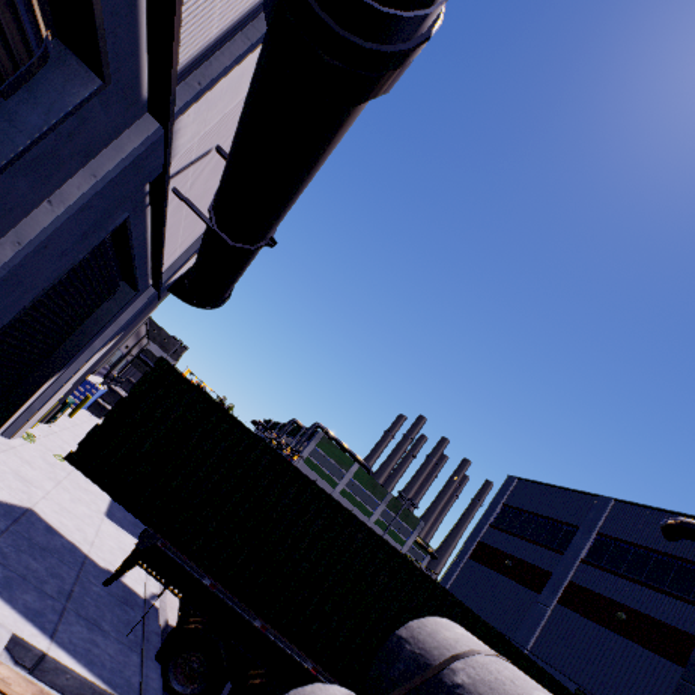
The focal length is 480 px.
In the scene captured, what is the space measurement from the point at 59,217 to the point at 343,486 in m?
74.9

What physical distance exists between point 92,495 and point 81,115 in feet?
33.9

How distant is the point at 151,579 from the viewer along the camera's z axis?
359 inches

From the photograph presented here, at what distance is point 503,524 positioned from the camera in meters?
33.7

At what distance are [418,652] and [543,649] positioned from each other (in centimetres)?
2789

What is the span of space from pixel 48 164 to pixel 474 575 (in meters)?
34.4

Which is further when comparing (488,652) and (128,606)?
(128,606)

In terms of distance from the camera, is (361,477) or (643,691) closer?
(643,691)

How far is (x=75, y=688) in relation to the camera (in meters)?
4.91

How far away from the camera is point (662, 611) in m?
22.1

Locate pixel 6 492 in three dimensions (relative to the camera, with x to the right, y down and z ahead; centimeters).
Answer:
(-589, 253, 790)

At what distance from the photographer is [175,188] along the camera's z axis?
295 inches

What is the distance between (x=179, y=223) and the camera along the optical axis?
9.70 m

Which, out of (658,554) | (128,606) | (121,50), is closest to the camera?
(121,50)

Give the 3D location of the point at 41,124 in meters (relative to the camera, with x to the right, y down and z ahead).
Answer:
(-2.27, -1.63, 3.60)

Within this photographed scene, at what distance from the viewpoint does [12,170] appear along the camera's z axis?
3.71 m

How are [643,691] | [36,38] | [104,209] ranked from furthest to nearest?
1. [643,691]
2. [104,209]
3. [36,38]

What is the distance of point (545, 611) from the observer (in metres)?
26.0

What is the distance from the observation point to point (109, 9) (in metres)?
3.33

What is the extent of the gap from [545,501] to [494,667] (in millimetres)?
33404

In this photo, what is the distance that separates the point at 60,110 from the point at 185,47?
1.51 metres

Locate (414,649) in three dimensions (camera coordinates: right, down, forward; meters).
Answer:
(0.40, 1.85, 2.82)

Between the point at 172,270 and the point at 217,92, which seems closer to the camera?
the point at 217,92
